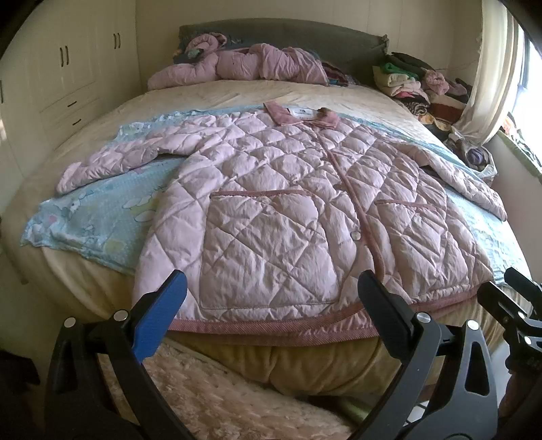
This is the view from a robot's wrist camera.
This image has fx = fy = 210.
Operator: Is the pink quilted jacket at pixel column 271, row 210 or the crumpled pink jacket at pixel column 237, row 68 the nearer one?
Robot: I'd say the pink quilted jacket.
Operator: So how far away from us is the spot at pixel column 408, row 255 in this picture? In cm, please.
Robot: I'd say 22.0 cm.
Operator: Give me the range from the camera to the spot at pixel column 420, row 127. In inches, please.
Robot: That's 31.9 in.
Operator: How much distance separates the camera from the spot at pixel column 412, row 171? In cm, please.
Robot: I'd say 38.7 cm.
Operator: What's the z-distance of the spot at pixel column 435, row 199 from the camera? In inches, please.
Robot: It's 12.3 in away.
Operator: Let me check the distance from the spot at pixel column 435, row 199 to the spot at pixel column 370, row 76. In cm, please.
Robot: That's roughly 198.3 cm.
